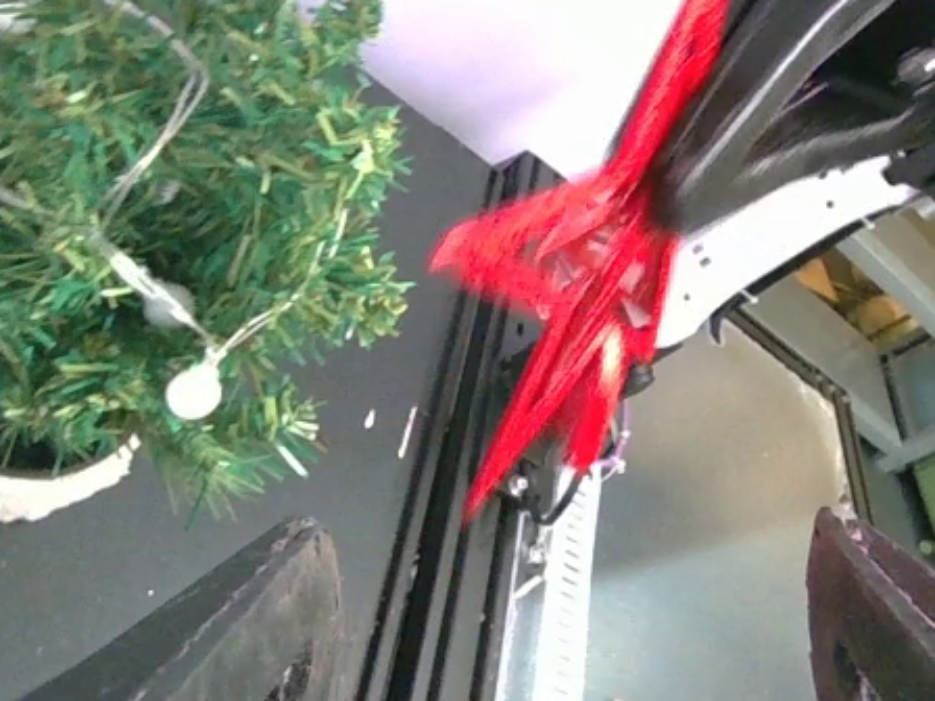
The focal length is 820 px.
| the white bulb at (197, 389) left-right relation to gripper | left |
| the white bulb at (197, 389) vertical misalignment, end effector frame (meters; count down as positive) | 0.068 |
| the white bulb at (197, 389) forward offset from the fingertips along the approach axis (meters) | 0.139 |
